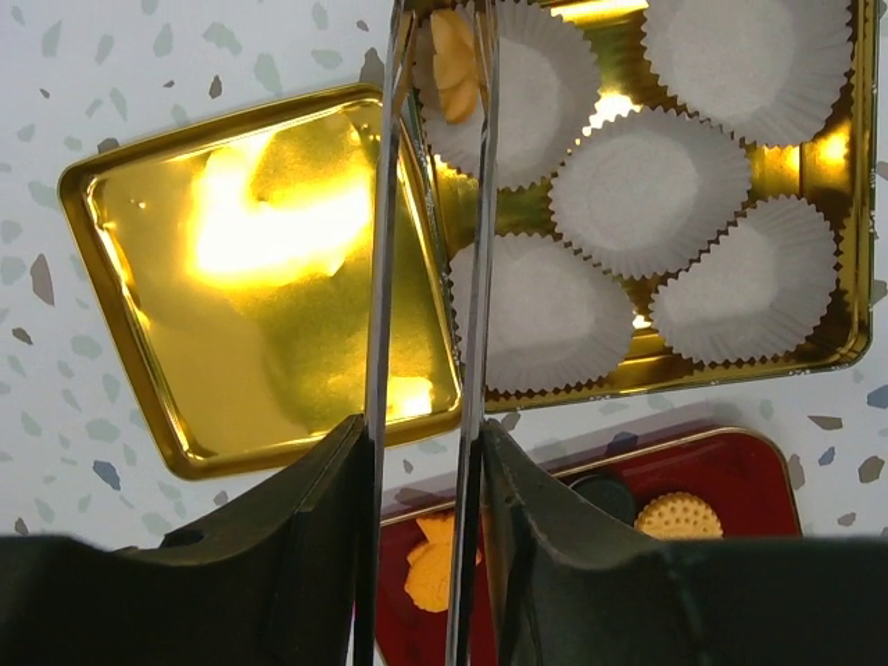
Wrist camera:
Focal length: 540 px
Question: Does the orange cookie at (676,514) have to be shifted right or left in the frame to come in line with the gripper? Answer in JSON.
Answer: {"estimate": "left"}

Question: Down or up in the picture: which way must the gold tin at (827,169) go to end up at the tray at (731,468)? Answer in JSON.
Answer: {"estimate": "down"}

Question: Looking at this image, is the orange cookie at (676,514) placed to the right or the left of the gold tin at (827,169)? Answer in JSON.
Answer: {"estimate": "left"}

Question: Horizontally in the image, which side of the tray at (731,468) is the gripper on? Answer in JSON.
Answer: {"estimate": "left"}

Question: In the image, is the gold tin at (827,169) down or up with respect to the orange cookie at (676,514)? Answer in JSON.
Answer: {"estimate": "up"}

